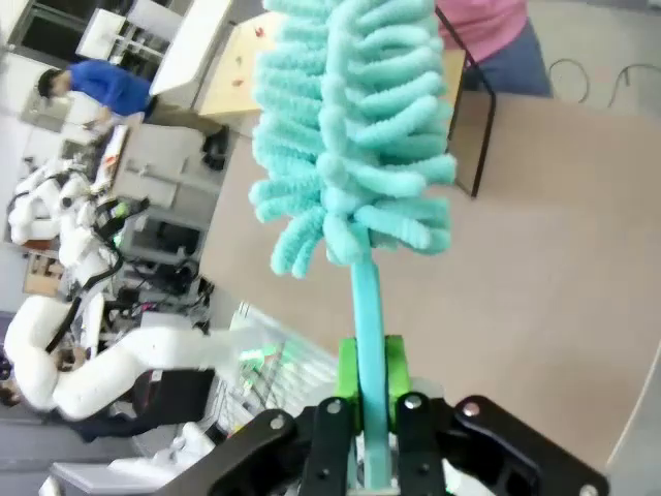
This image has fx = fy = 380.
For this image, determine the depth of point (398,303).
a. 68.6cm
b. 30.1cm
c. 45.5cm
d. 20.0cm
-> a
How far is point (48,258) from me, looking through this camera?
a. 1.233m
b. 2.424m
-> b
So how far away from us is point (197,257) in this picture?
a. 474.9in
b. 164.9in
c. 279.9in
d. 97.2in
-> d
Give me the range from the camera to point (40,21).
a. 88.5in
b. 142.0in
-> b
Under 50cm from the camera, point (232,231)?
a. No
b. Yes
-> a
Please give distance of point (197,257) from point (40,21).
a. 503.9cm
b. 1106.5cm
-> a
